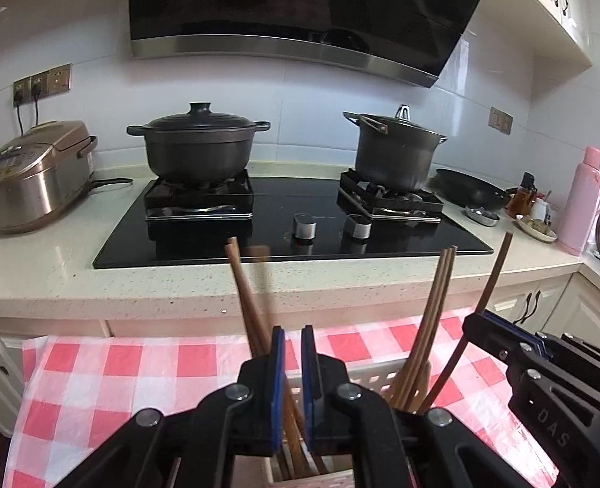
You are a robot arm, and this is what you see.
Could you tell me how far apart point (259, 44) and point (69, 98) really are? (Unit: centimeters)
It comes to 59.8 cm.
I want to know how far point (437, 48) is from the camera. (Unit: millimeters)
I'd say 656 mm.
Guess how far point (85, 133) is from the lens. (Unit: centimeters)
Depth: 55.6 cm.
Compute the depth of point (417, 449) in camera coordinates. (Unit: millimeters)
Its depth is about 61 mm.
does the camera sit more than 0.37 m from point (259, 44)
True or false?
true
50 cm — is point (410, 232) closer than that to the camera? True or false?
false
